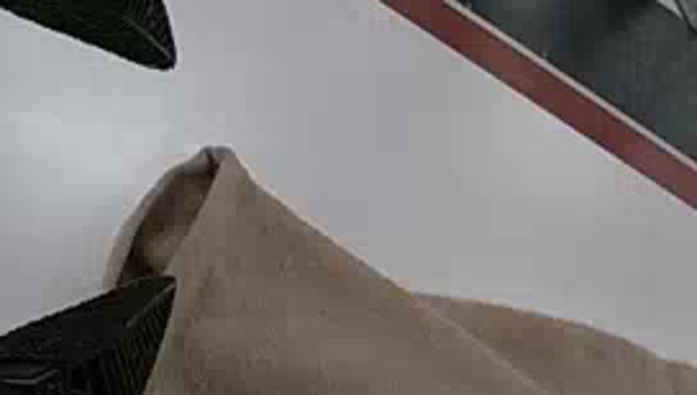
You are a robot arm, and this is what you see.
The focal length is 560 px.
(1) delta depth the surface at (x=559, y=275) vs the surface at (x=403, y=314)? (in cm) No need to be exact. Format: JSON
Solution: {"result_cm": 12}
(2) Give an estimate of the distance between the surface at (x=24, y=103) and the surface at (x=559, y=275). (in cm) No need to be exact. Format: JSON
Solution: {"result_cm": 38}
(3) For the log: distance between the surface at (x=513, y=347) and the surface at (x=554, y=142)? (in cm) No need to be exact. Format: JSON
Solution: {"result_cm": 28}
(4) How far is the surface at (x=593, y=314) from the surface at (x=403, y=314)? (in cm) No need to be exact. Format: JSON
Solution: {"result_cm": 19}
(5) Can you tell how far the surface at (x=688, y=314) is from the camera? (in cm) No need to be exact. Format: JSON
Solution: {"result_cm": 46}
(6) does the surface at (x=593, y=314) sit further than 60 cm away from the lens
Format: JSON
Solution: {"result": false}
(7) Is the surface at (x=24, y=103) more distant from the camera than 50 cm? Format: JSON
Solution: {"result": false}
